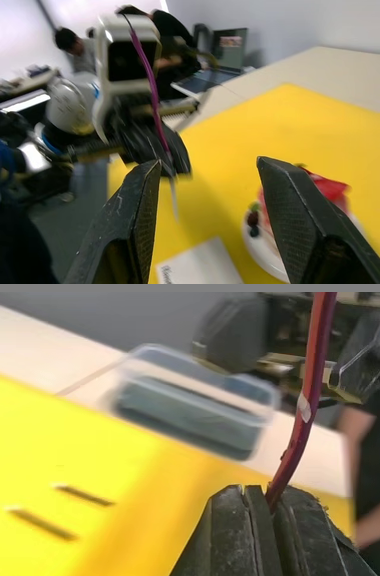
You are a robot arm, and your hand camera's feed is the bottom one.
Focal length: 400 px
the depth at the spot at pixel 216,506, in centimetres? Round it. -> It's roughly 8 centimetres from the lens.
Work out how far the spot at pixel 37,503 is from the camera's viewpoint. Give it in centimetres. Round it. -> 32 centimetres from the camera.
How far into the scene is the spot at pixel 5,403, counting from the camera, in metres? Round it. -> It's roughly 0.44 metres from the lens.
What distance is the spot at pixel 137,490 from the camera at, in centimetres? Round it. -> Depth: 36 centimetres.
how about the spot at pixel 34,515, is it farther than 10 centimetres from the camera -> yes
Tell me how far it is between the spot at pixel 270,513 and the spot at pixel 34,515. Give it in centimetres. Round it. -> About 27 centimetres apart.
